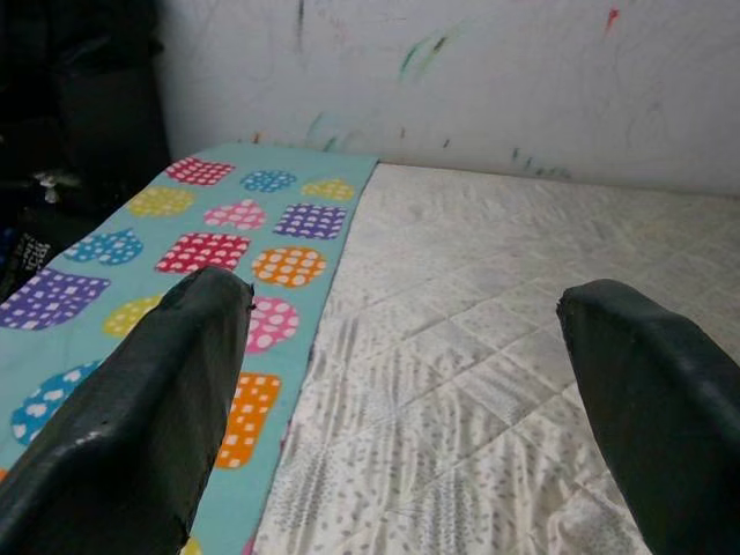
If I drew a straight line from the surface at column 258, row 145 to the surface at column 150, row 357, how long would it be in mm? Answer: 1297 mm
Please report the distance between the lens and the surface at column 150, row 357. I need it in mm. Answer: 63 mm
What's the z-distance of the surface at column 139, row 360 from the camera in mm? Answer: 63 mm
Depth to the surface at column 213, row 317, please. I need it in mm. Answer: 76 mm
Checking: how far is the surface at column 629, row 464 from my camera right now in mm? Answer: 79 mm
In terms of distance from the camera, does the surface at column 258, row 145 exceed the surface at column 678, row 417? (Y/N) Answer: Y
Distance of the surface at column 88, row 32 from the lens in mm? Answer: 897 mm
